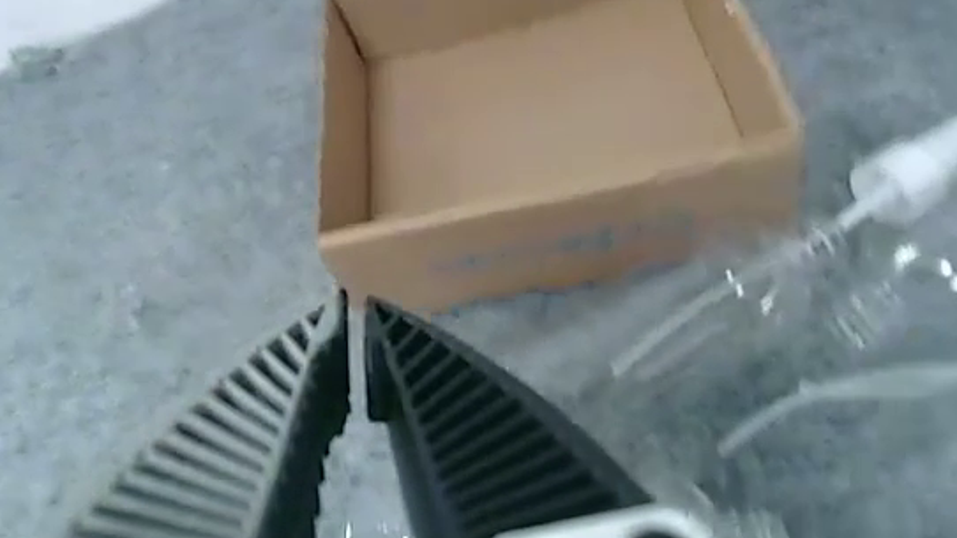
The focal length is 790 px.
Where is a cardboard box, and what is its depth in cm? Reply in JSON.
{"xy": [558, 106], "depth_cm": 38.0}
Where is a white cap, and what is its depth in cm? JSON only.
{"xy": [908, 194], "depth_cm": 27.7}
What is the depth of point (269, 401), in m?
0.098
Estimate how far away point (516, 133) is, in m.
0.379
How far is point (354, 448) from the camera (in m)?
0.288
